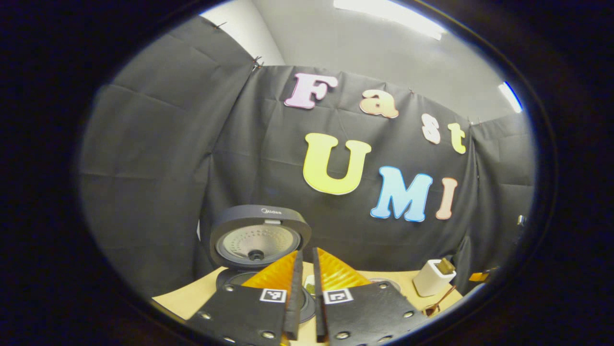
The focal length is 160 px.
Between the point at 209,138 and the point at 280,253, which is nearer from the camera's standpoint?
the point at 280,253

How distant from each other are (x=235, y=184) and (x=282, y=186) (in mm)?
297

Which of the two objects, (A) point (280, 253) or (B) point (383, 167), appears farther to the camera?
(B) point (383, 167)

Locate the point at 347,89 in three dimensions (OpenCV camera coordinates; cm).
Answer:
(27.5, -71.1, 89.5)

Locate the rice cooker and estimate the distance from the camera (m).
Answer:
(260, 236), 0.347 m

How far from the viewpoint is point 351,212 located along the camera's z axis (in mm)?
805

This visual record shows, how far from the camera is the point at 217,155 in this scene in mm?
869

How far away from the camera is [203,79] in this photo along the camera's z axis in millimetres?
583

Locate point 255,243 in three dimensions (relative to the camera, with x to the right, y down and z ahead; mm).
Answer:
(-140, 199, 355)

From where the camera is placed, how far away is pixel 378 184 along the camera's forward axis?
2.644ft

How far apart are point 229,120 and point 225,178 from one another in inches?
18.01

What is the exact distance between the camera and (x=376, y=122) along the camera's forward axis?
843 millimetres

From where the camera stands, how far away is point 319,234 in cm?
81.2

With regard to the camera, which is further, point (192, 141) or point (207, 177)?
point (207, 177)

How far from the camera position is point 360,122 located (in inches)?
33.63

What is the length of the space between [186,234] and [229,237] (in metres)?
0.694

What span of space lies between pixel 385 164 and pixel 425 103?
770 mm

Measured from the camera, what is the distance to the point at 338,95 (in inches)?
35.14
